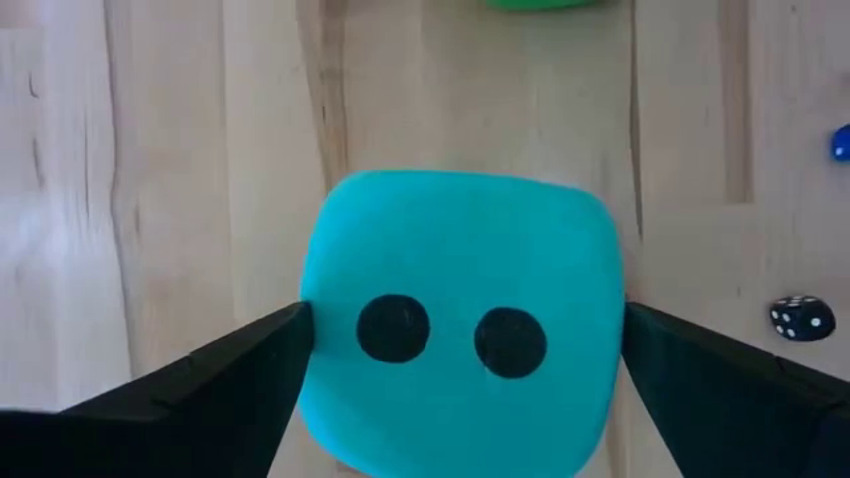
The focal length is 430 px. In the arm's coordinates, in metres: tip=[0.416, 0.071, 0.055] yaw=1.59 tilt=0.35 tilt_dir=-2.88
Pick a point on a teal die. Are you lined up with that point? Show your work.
Teal die: pixel (464, 266)
Going straight down, the gripper lands at: (468, 317)
Offset right in the image: about -0.002 m
Offset up in the image: about 0.013 m
Image right, in the arm's axes = (cos(yaw), sin(yaw)) = (cos(1.59), sin(1.59)) = (-0.019, 1.000)
Image up, in the arm's axes = (-sin(yaw), cos(yaw)) = (-1.000, -0.019)
Move = offset right * image right + offset up * image up = -0.002 * (-0.019, 1.000) + 0.013 * (-1.000, -0.019) = (-0.013, -0.002) m
Goal = tip + move = (0.416, 0.071) + (-0.013, -0.002) = (0.403, 0.069) m
Length of the move = sqrt((-0.013)^2 + (-0.002)^2) = 0.013 m
Lined up (within 0.02 m)? 0.013 < 0.02, so yes
